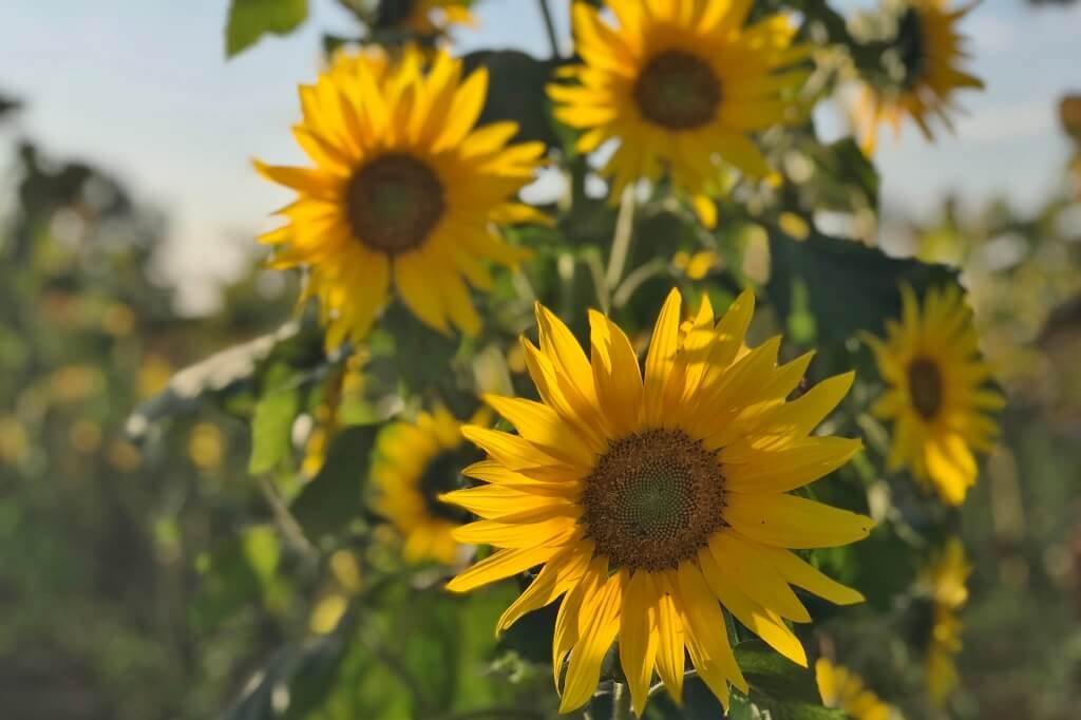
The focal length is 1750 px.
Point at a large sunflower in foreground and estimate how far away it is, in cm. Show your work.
Position in the image: (659, 497)
Endpoints: (554, 669), (775, 339)
Apparent span = √((775 − 554)² + (669 − 339)²) = 397 px
True span ≈ 13.5 cm
Depth = focal length × true span / apparent span = 1750 × 13.5 / 397 = 59.5 cm
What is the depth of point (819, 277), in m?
0.777
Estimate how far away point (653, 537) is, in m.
0.602
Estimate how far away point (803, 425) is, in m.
0.577
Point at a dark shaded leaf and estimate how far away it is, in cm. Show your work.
Position in the image: (844, 282)
Endpoints: (770, 278), (955, 282)
Apparent span = √((955 − 770)² + (282 − 278)²) = 185 px
True span ≈ 8.3 cm
Depth = focal length × true span / apparent span = 1750 × 8.3 / 185 = 78.5 cm
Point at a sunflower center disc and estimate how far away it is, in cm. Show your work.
Position in the image: (653, 499)
Endpoints: (595, 550), (710, 452)
Apparent span = √((710 − 595)² + (550 − 452)²) = 151 px
True span ≈ 5.2 cm
Depth = focal length × true span / apparent span = 1750 × 5.2 / 151 = 60.3 cm
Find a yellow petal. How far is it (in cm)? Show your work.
Position in the image: (794, 522)
Endpoints: (724, 511), (869, 531)
Apparent span = √((869 − 724)² + (531 − 511)²) = 146 px
True span ≈ 4.9 cm
Depth = focal length × true span / apparent span = 1750 × 4.9 / 146 = 58.7 cm
